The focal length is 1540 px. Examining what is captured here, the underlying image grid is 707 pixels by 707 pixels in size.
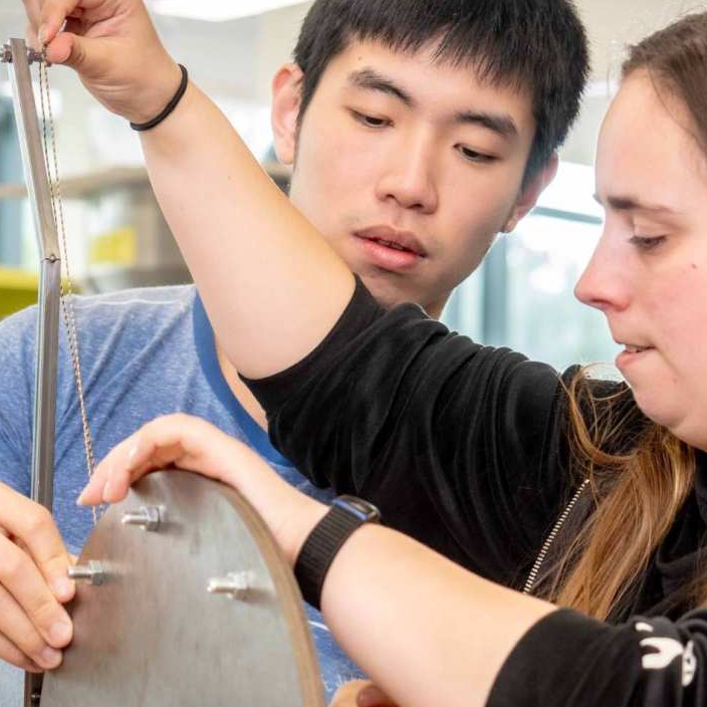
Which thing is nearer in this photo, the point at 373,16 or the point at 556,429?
the point at 556,429

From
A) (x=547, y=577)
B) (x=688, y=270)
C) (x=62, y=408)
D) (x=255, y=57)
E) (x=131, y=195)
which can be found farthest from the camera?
(x=255, y=57)

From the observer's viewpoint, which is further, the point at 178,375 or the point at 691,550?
the point at 178,375

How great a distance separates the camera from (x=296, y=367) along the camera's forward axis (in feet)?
3.63

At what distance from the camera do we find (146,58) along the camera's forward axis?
1.06 meters

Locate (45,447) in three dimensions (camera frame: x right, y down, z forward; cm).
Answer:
(-20, 6, 100)

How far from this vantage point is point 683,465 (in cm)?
103

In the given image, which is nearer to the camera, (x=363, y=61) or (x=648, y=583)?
(x=648, y=583)

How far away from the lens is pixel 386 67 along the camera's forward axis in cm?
141

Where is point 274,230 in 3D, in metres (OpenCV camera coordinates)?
(-0.06, -0.09, 1.09)

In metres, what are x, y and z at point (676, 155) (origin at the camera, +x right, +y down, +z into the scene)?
(0.19, -0.12, 0.90)

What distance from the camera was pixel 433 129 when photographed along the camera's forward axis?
138 centimetres

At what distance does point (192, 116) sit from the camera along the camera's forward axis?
1.09 meters

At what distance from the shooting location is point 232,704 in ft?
2.35

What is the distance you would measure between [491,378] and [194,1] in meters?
5.02

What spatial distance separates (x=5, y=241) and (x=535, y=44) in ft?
20.6

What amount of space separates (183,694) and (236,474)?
0.38 feet

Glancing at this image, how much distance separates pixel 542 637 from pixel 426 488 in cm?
46

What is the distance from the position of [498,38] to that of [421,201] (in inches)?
7.5

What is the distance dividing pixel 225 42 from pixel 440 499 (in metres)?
5.76

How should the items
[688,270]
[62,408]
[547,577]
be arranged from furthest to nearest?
[62,408]
[547,577]
[688,270]

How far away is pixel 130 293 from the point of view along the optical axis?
1.52 meters

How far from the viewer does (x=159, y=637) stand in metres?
0.79
